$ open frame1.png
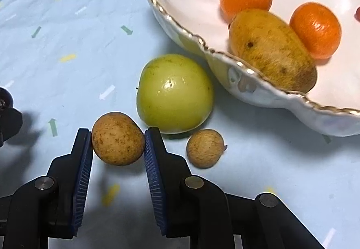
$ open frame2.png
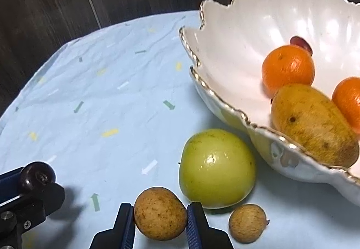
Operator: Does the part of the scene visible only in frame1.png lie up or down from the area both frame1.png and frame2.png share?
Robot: down
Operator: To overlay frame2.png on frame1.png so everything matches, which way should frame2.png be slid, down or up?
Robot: up
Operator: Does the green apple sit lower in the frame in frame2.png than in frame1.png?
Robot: yes
